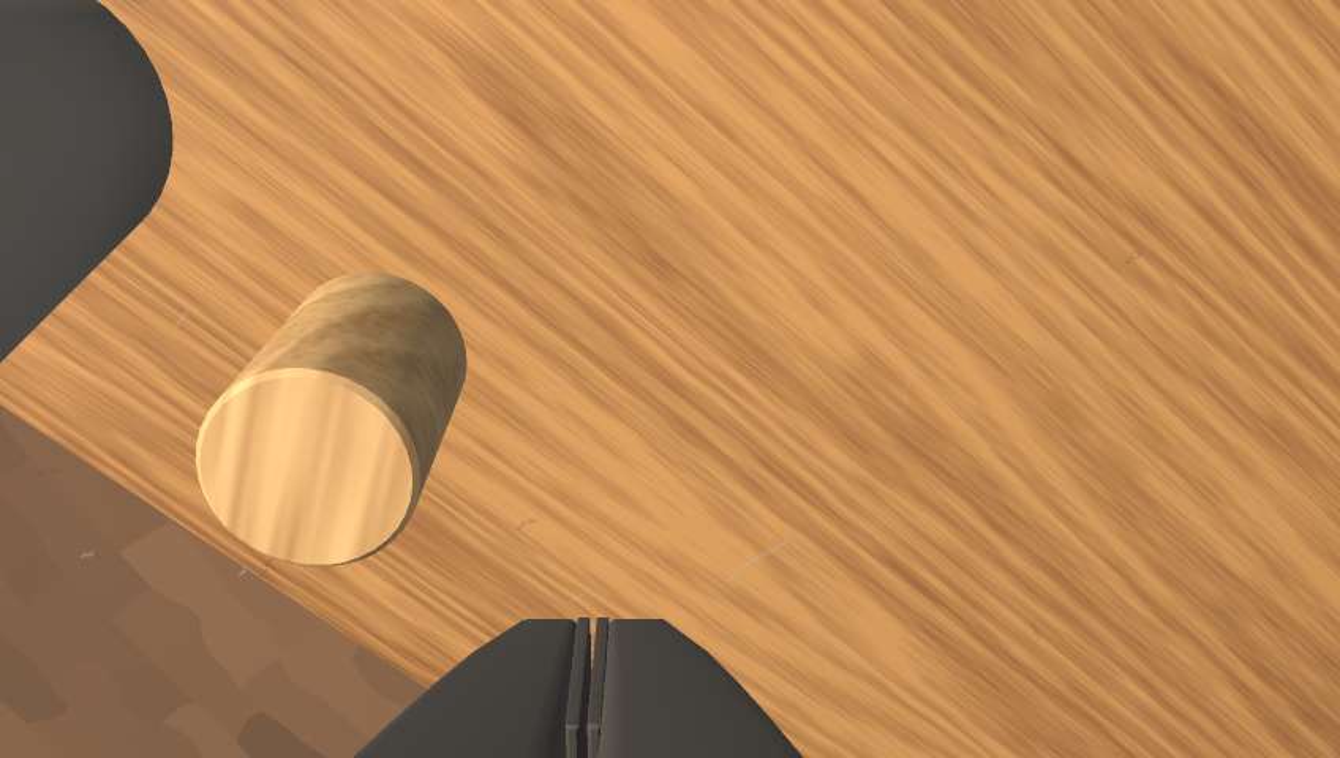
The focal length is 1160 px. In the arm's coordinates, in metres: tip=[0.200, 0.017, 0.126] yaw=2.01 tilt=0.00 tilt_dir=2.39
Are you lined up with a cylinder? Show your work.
Cylinder: at (335, 422)
Where the gripper would land: (618, 359)
Offset right in the image: about -0.040 m
Offset up in the image: about 0.009 m, ignoring height (the point only appears below the landing spot because of the viewpoint)
Image right, in the arm's axes = (cos(yaw), sin(yaw)) = (cos(2.01), sin(2.01)) = (-0.425, 0.905)
Image up, in the arm's axes = (-sin(yaw), cos(yaw)) = (-0.905, -0.425)
Move = offset right * image right + offset up * image up = -0.040 * (-0.425, 0.905) + 0.009 * (-0.905, -0.425) = (0.009, -0.040) m
Target = tip + move = (0.200, 0.017) + (0.009, -0.040) = (0.209, -0.023) m
Distance to move = sqrt(0.009^2 + (-0.040)^2) = 0.041 m
Lined up (within 0.02 m)? 0.041 >= 0.02, so no
